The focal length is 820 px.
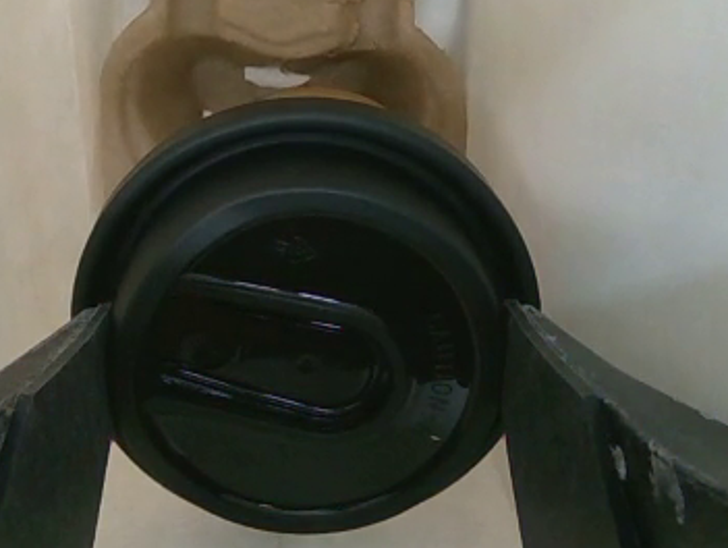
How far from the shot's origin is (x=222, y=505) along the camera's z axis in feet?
0.49

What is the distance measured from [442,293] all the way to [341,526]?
0.05 m

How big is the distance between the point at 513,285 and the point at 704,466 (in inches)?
2.94

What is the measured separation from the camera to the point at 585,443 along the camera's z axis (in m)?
0.10

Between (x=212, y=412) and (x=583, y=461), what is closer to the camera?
(x=583, y=461)

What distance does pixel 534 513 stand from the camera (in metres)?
0.12

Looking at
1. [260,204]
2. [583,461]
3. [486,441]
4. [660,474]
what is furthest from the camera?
[486,441]

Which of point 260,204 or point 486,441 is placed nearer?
point 260,204

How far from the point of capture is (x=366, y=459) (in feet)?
0.50

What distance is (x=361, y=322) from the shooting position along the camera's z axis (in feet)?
0.46

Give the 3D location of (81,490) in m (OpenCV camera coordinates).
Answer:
(-0.039, 0.030, 0.112)

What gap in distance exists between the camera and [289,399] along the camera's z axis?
0.15 metres

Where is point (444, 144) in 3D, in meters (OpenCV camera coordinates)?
(0.014, -0.023, 0.145)

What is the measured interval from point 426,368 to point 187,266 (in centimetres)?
4.6

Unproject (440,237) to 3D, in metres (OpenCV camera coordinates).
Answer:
(0.013, -0.006, 0.136)

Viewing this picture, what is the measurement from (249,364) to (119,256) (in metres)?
0.03

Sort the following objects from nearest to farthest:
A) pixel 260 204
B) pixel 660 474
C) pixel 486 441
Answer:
pixel 660 474
pixel 260 204
pixel 486 441

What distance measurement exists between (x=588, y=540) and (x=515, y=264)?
6.1cm

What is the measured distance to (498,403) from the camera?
0.492ft

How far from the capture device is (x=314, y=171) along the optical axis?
0.14 meters

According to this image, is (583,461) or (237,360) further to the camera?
(237,360)

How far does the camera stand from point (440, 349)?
0.14 meters
